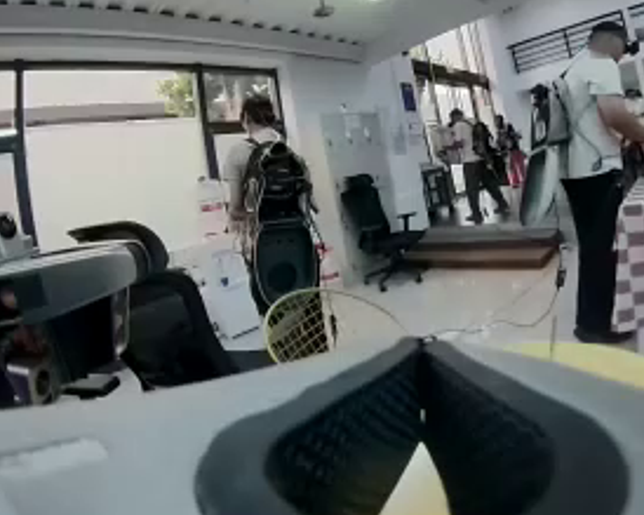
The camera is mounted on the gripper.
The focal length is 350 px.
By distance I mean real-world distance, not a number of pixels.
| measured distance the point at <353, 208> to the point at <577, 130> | 2.8 metres |
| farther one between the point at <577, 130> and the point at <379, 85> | the point at <379, 85> |
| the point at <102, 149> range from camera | 3.4 metres |
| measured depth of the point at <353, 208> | 4.0 metres |
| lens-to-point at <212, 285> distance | 3.7 metres |
